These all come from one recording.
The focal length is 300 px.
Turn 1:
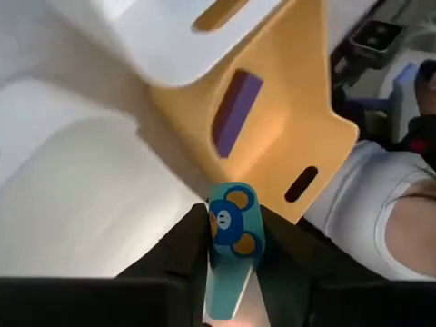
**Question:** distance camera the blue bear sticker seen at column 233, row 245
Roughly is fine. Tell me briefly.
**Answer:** Roughly 83 mm.

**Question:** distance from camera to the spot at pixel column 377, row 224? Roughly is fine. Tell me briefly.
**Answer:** 559 mm, roughly.

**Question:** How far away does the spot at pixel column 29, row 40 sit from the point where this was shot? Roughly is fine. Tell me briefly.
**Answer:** 135 mm from the camera.

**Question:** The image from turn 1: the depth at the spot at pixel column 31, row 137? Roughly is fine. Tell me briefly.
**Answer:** The camera is 155 mm from the spot at pixel column 31, row 137.

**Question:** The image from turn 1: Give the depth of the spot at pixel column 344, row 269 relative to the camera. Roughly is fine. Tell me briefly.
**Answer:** The camera is 63 mm from the spot at pixel column 344, row 269.

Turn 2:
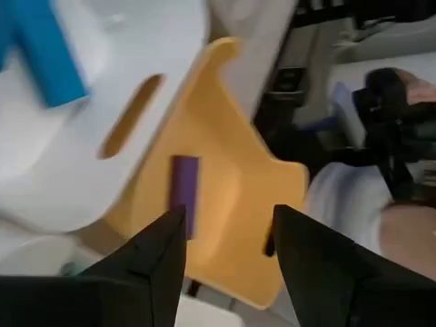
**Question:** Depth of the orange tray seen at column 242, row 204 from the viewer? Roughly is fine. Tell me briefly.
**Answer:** It's roughly 323 mm from the lens.

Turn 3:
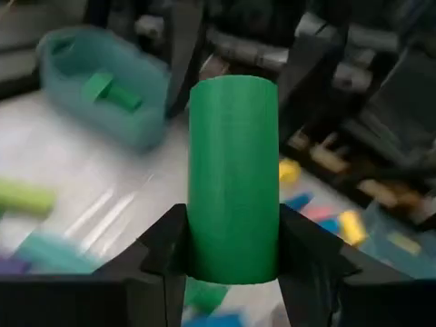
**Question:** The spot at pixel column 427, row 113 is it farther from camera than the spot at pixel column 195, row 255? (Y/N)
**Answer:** Y

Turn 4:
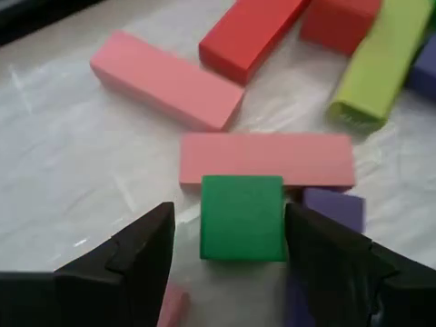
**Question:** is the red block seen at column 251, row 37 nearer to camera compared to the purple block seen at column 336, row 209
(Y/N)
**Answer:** N

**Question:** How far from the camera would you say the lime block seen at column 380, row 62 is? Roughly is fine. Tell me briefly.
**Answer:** The camera is 138 mm from the lime block seen at column 380, row 62.

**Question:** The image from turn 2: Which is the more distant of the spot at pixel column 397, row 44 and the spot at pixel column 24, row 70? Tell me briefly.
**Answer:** The spot at pixel column 397, row 44 is farther.

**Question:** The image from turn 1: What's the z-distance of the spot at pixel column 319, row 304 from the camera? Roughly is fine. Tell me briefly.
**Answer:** The spot at pixel column 319, row 304 sits about 55 mm away.

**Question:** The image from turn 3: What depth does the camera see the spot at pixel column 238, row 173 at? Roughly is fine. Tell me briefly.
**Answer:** Approximately 82 mm.

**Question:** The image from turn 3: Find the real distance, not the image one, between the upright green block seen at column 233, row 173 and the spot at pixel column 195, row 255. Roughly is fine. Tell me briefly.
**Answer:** The distance is about 26 mm.

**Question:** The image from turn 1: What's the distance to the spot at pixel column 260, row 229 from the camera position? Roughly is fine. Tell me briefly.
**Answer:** It's 85 mm away.

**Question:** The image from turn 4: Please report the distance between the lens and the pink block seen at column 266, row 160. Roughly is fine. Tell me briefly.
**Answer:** 119 mm or so.

